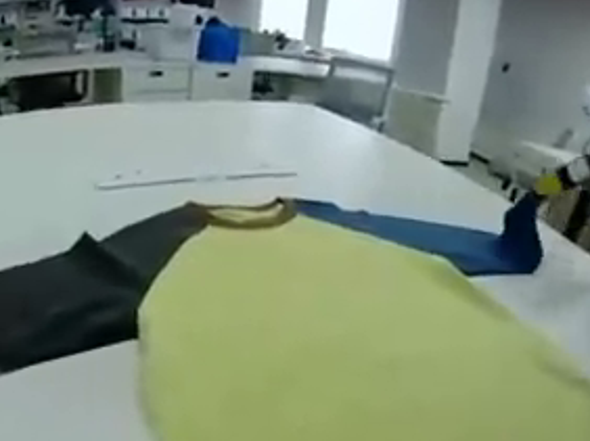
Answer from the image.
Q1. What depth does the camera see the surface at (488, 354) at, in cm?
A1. About 35.2 centimetres.

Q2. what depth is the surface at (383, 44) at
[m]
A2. About 5.635 metres.

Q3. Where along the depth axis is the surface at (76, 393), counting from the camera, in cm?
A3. About 23.3 centimetres.

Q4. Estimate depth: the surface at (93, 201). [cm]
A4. About 49.2 centimetres.

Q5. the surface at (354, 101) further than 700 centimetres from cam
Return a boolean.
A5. False

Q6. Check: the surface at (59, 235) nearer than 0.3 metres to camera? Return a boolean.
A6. False

